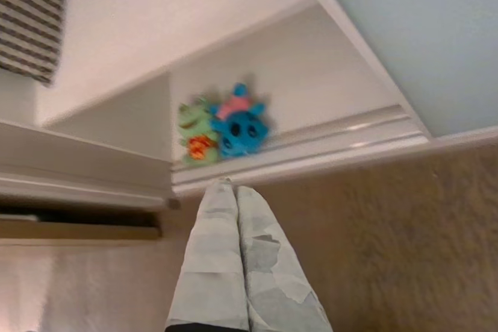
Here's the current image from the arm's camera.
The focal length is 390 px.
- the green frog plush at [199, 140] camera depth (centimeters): 106.2
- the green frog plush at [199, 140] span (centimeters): 17.0
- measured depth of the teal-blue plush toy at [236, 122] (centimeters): 96.6
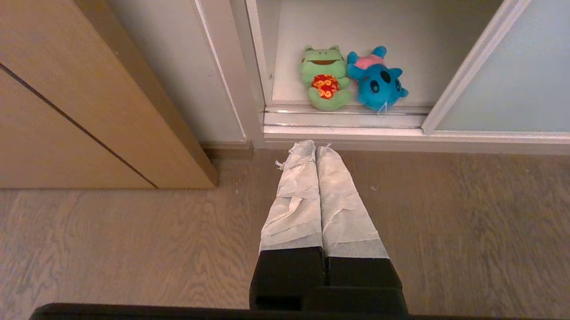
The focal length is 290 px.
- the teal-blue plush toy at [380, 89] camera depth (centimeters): 69.0
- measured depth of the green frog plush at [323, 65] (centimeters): 73.6
